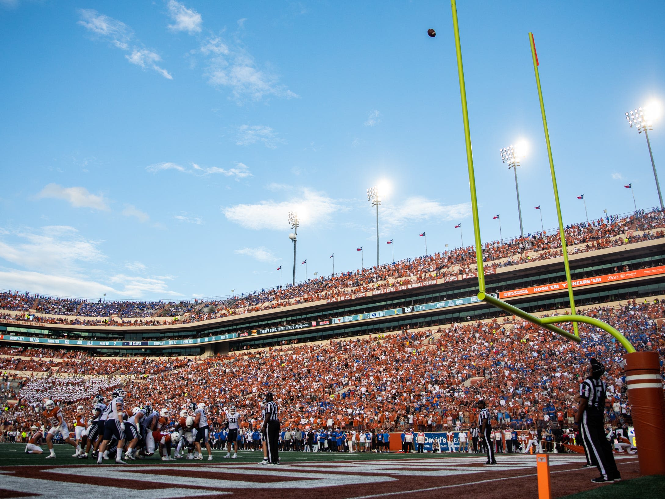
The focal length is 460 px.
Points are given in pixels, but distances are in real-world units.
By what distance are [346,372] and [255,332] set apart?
56.8 ft

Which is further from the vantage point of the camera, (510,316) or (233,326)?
(233,326)

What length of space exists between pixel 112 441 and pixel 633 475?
1142 centimetres

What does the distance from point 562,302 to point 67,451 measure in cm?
3176

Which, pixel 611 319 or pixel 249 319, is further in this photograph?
pixel 249 319

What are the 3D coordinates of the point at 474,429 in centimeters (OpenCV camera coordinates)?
(537, 681, 1749)

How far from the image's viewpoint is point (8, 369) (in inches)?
1764

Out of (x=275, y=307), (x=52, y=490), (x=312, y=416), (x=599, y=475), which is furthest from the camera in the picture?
(x=275, y=307)

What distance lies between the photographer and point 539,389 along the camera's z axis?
23798 millimetres

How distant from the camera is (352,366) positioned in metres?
34.9

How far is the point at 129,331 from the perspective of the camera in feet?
179

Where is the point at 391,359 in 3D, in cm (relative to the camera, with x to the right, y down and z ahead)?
(432, 801, 3354)

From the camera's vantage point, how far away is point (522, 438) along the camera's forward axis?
20.2 metres

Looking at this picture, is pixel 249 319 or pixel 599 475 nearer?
pixel 599 475

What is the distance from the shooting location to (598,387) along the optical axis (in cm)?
670

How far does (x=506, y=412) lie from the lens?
21488 millimetres

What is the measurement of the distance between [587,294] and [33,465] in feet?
113

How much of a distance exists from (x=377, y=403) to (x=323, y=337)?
1781 centimetres

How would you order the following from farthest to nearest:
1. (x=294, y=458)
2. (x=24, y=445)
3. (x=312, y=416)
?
(x=312, y=416), (x=24, y=445), (x=294, y=458)

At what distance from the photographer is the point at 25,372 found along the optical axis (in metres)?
45.0

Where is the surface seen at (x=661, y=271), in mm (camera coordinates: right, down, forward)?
(21086, 1420, 29906)

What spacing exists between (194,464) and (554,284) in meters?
30.2

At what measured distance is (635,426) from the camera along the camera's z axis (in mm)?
6236
